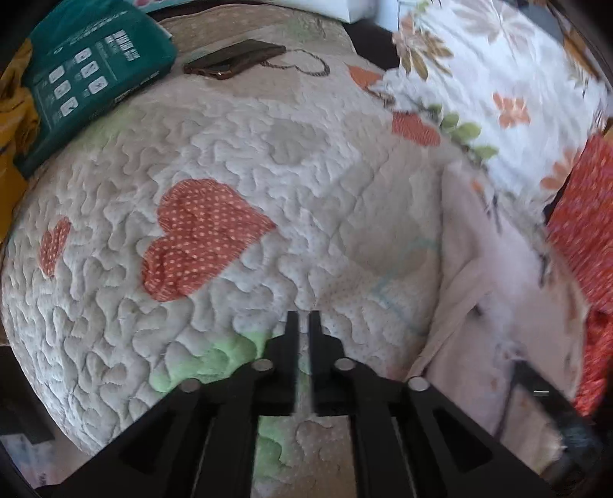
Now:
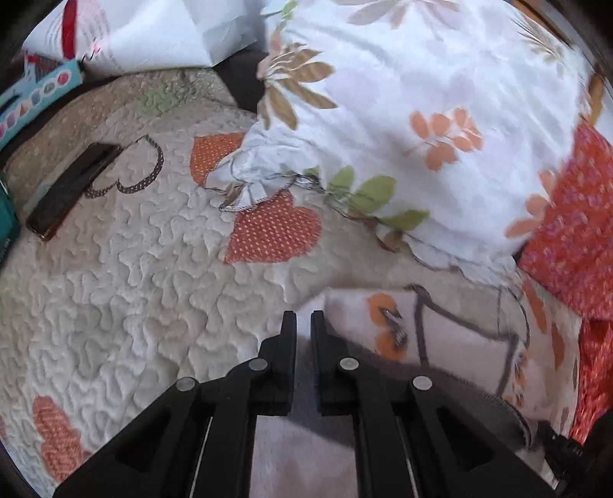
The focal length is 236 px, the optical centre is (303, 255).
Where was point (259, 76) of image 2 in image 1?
[394, 41]
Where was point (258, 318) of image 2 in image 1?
[418, 165]
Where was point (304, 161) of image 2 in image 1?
[433, 99]
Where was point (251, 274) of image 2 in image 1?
[409, 144]
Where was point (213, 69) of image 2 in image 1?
[343, 25]
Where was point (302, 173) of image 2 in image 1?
[427, 107]
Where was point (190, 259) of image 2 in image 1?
[372, 122]
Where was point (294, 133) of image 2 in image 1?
[424, 82]
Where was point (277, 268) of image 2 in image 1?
[422, 147]
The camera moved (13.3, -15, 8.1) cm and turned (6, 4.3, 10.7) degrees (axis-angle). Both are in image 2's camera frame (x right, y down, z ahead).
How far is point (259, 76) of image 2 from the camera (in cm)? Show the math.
Match in image 1: (394, 41)
Lens distortion: too large to triangulate
Estimated depth ≈ 24.1 cm
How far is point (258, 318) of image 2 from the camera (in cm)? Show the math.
Match in image 1: (418, 165)
Lens distortion: too large to triangulate
Estimated depth ≈ 18.0 cm
